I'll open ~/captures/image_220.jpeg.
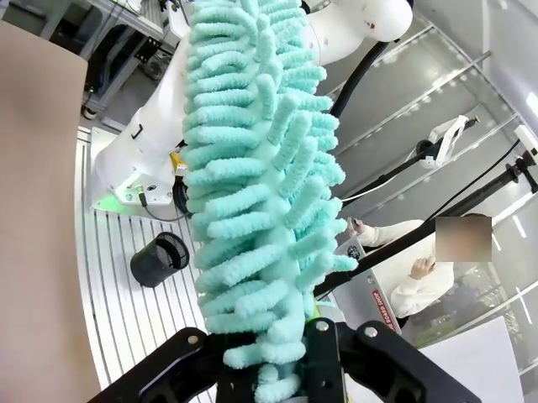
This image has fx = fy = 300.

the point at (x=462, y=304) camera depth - 183 cm
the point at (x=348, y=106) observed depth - 245 cm
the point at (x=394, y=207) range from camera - 215 cm
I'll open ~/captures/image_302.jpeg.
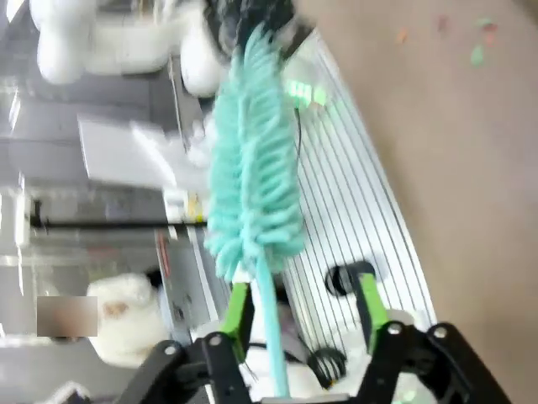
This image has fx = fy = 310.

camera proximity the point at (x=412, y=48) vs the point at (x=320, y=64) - the point at (x=412, y=48)
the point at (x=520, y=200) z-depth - 32 cm
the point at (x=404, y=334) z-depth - 9 cm
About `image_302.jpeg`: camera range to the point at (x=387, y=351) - 9 cm
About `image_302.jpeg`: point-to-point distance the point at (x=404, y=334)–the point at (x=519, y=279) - 39 cm
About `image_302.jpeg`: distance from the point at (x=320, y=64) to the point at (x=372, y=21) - 17 cm
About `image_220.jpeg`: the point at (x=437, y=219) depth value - 34 cm
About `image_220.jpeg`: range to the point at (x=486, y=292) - 174 cm
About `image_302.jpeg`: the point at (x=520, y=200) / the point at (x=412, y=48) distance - 32 cm
